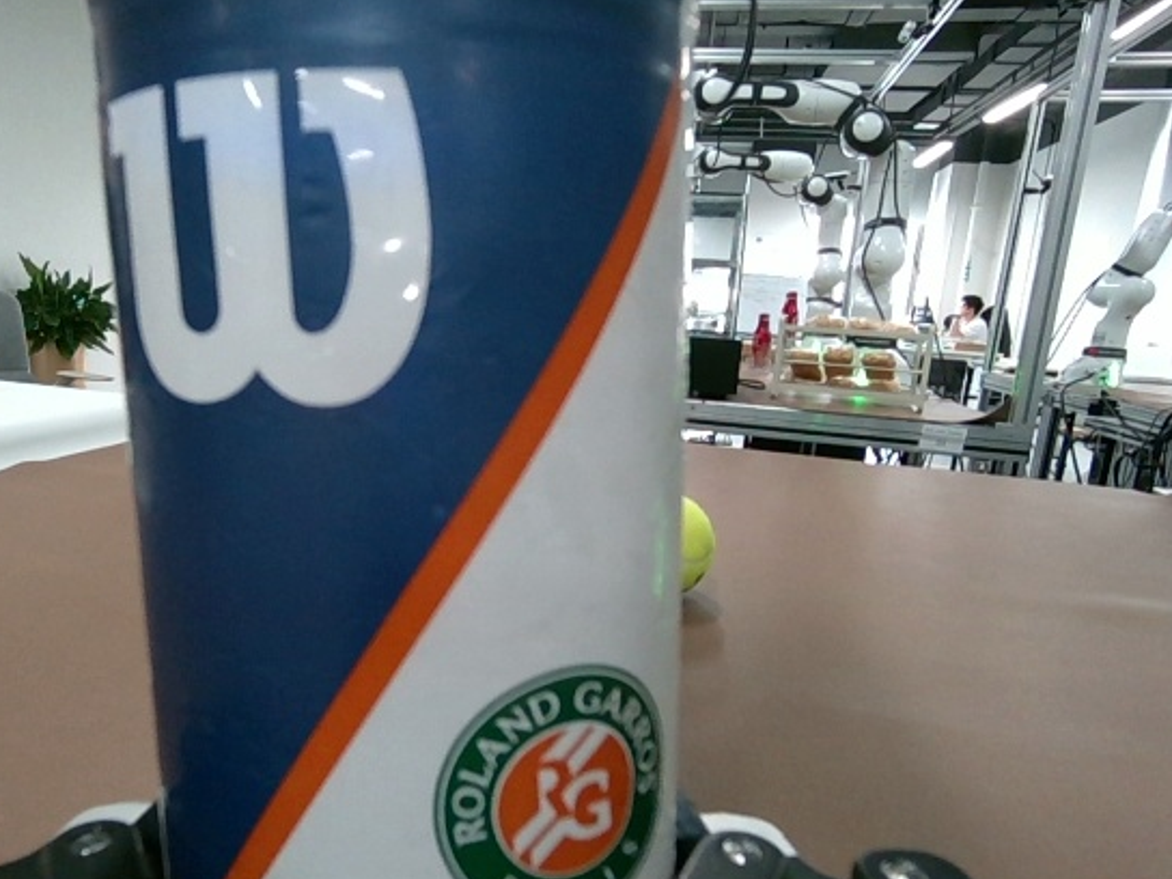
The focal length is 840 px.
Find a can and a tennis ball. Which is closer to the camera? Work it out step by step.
Can: pixel (397, 186), depth ~ 6.9 cm
Tennis ball: pixel (699, 537), depth ~ 50.5 cm
Comparison: 6.9 < 50.5
Answer: can
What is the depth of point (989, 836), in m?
0.297
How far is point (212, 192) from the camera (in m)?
0.072
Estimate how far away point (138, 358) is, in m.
0.082
